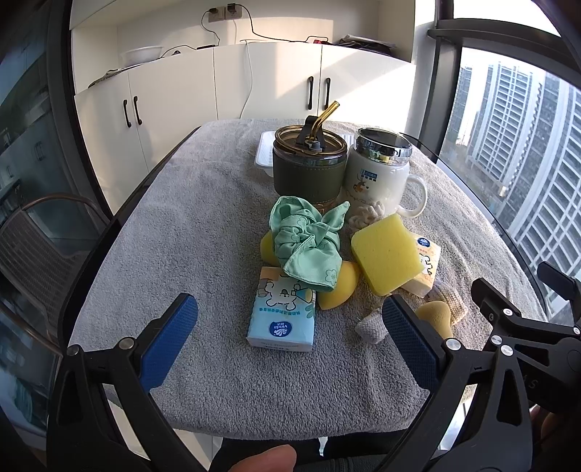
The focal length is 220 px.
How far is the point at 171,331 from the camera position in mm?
80

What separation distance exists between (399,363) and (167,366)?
0.187m

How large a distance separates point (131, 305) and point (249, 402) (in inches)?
6.32

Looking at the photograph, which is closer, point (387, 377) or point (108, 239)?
point (387, 377)

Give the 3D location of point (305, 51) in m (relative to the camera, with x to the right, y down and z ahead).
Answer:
(0.058, -0.623, 0.590)

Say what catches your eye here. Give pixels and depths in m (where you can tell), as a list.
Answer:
- green cloth scrunchie (307, 241): 0.177 m
- tan gourd-shaped puff (436, 314): 0.162 m
- straw (324, 116): 0.225 m
- yellow tissue pack (426, 268)
- white lidded mug (381, 171): 0.236 m
- blue tissue pack (283, 313): 0.177 m

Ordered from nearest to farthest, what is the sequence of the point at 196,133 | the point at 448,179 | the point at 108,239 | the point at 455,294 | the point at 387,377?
the point at 387,377, the point at 455,294, the point at 108,239, the point at 448,179, the point at 196,133

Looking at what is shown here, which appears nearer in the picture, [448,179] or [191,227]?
[191,227]

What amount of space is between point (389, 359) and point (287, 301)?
0.111m

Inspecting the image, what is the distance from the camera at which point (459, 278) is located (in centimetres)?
22.9

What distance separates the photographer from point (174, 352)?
7.8cm

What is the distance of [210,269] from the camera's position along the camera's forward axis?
0.239 meters

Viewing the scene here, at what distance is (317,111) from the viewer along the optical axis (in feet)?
2.464

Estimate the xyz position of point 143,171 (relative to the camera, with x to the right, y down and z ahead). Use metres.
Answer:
(-0.682, -0.283, 0.873)

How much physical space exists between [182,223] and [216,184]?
103mm

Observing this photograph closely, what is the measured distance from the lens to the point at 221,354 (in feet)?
0.561

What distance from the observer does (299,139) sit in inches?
9.80

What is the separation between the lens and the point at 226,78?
647 mm
